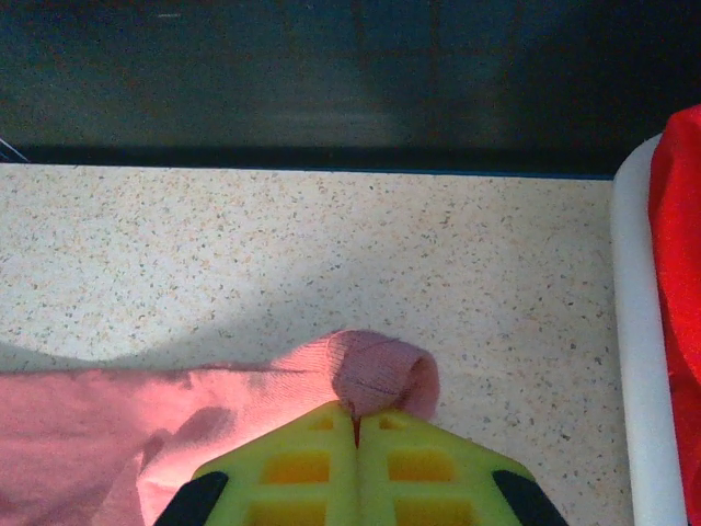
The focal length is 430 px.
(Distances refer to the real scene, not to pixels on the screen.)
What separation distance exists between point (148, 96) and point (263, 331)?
16.9 cm

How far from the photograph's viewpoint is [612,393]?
230mm

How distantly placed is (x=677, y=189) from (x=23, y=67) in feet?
1.156

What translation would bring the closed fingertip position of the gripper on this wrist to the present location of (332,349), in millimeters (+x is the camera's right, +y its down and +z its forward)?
(-6, -15, 12)

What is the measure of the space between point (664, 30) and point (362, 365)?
21.2 centimetres

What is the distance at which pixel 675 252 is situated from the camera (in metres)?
0.142

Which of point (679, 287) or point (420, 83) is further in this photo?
point (420, 83)

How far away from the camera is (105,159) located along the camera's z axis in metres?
0.350

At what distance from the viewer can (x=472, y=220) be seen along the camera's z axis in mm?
279

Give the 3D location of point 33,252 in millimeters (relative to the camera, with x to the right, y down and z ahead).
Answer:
(-241, -11, 321)

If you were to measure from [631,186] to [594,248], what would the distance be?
113 mm

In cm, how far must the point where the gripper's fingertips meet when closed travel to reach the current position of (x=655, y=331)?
11.2

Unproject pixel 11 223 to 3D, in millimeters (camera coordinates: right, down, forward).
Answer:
(-269, -35, 335)

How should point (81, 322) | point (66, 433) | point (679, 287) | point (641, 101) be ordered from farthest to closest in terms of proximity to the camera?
1. point (81, 322)
2. point (66, 433)
3. point (641, 101)
4. point (679, 287)

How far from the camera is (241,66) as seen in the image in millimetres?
242

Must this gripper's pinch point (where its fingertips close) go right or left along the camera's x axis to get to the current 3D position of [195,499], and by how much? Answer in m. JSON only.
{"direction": "left", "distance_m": 0.022}

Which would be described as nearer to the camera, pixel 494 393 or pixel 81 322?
pixel 494 393

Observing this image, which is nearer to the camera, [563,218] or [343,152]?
[563,218]

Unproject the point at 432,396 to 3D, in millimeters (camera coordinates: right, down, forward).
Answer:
(20, 33, 109)

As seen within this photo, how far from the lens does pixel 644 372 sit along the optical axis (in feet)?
0.454

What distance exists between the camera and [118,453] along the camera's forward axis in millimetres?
248

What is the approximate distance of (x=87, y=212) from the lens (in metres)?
0.328

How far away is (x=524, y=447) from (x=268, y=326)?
0.163m

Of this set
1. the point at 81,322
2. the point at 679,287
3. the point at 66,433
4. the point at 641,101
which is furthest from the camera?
the point at 81,322

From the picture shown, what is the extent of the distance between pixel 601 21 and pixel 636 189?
0.089 m

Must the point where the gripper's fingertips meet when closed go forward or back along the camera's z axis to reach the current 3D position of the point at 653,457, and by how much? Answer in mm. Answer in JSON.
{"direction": "forward", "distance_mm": 36}

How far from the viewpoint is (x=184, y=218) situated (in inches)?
12.30
